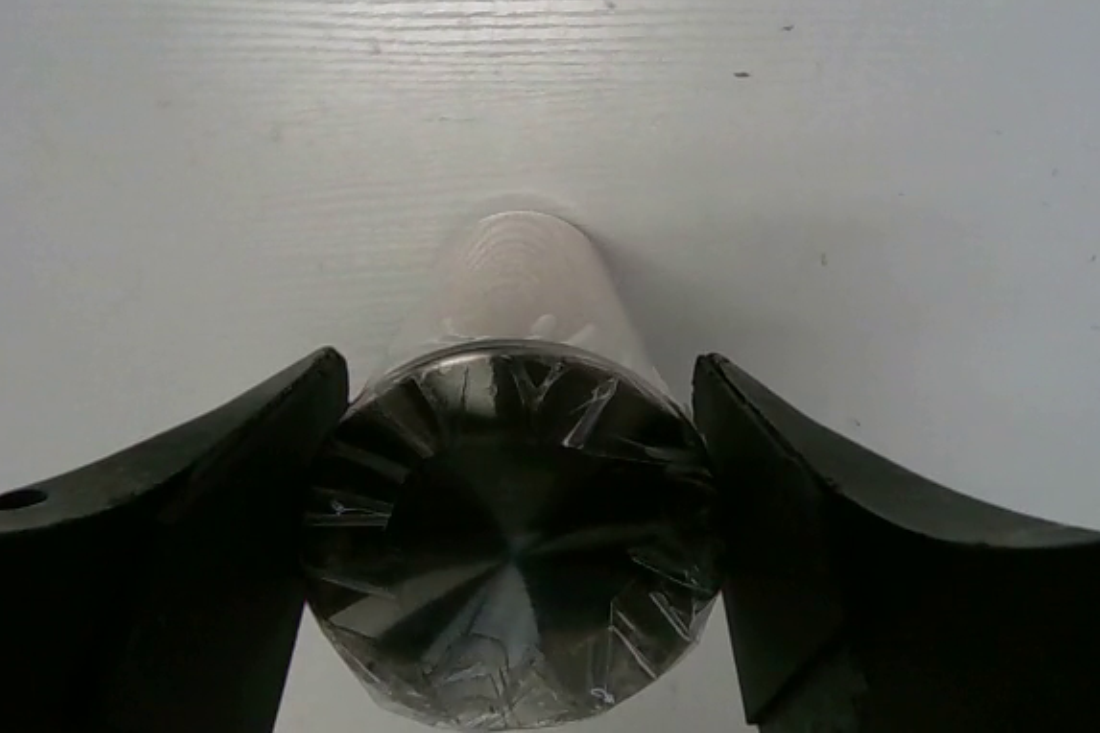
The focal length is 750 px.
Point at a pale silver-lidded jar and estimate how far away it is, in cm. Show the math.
Location: (511, 549)
Edge pixels: (309, 594), (667, 397)
Size in pixels = sqrt((667 - 309)**2 + (594 - 397)**2) = 409 px
Real size ~ 6.2 cm
Distance from the camera = focal length * real size / size in pixels = 750 * 6.2 / 409 = 11.4 cm
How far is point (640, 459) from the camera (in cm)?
11.2
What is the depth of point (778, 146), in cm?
26.4
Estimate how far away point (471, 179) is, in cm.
26.5
